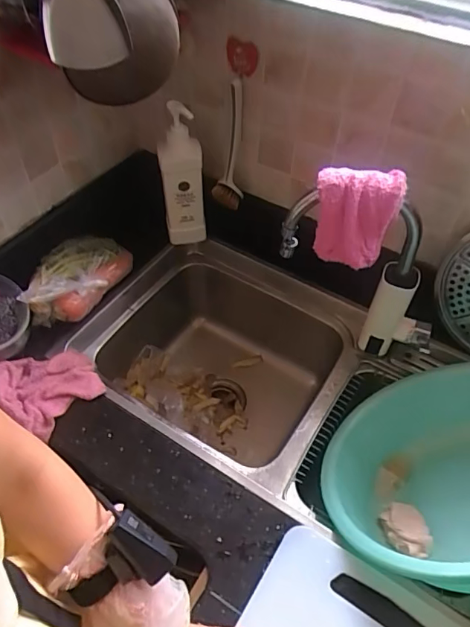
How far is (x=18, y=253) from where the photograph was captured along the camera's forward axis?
858 mm

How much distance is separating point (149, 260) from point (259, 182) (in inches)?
10.73

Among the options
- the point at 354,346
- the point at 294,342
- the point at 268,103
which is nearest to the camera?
the point at 268,103

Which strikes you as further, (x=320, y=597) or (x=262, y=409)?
(x=262, y=409)

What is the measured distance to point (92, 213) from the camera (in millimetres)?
963

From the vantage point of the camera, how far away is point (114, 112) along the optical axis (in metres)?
0.905

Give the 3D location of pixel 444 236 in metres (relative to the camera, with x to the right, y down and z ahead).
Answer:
(0.340, -0.125, 0.766)

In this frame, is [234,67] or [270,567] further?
[234,67]

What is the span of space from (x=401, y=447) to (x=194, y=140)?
653 millimetres

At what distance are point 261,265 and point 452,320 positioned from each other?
378 millimetres

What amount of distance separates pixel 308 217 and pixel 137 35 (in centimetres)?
44.3

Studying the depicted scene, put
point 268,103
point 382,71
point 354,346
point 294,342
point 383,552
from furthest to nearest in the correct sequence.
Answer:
point 294,342 → point 354,346 → point 268,103 → point 382,71 → point 383,552

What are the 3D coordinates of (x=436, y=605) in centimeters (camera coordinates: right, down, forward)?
(25.5, 36.8, 59.5)

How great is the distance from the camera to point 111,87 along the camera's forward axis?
0.644 meters

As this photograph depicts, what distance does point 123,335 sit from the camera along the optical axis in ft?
3.955

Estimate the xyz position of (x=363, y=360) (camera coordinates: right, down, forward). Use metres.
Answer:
(0.241, 0.089, 0.888)

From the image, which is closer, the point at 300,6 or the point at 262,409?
the point at 300,6

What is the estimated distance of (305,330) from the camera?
3.274ft

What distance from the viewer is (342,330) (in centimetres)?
93.4

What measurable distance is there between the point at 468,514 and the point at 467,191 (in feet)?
1.585

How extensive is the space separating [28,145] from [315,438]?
2.293 ft

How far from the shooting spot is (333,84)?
0.682 metres

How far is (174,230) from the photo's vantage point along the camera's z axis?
96.7cm
